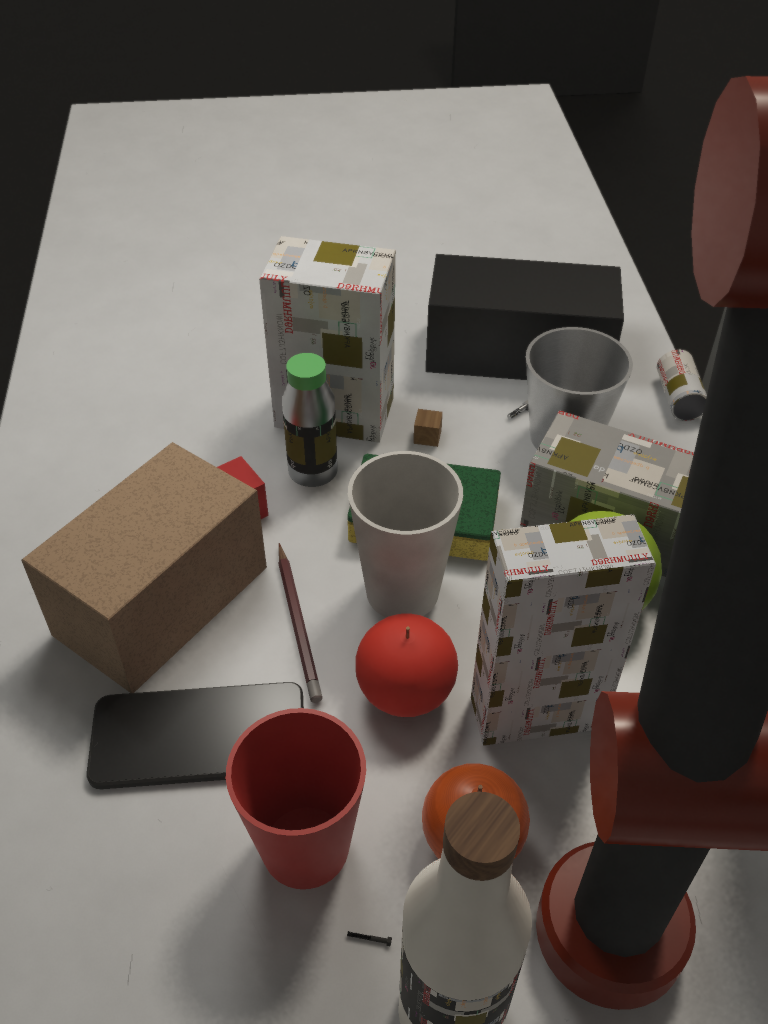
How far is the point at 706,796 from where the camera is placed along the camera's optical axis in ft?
1.390

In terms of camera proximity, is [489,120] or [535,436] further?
[489,120]

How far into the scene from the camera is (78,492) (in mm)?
846

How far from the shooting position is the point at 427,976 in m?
0.464

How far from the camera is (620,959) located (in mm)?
559

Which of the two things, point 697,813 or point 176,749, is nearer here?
point 697,813

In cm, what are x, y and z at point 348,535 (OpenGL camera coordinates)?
(-2.8, -1.9, -80.4)

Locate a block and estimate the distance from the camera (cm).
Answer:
(427,427), 87.0 cm

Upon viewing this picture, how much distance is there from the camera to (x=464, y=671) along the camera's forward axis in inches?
28.64

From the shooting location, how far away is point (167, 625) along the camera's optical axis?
710 millimetres

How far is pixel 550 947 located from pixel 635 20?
9.956ft

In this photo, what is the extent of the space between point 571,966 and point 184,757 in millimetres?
275

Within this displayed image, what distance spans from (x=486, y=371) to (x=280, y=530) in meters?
0.262

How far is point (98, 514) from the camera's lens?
0.709 meters

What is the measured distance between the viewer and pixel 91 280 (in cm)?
105.1

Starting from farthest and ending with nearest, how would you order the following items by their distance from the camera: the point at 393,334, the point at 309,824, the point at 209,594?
the point at 393,334 → the point at 209,594 → the point at 309,824

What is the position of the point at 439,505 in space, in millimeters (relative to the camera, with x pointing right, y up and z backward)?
(40, 5, -734)

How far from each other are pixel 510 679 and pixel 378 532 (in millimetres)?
130
